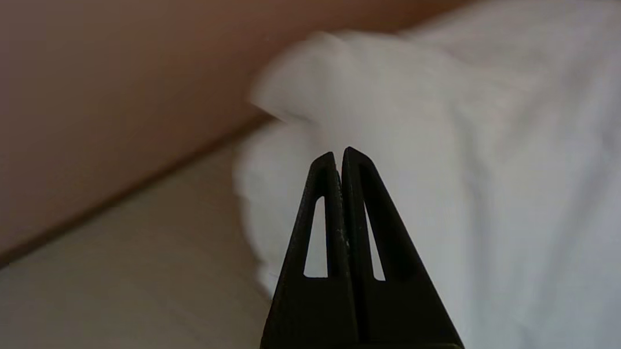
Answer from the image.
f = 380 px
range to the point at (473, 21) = 105.8 centimetres
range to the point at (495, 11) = 112.6 centimetres
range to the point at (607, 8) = 119.8 centimetres
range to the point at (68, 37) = 105.9 centimetres
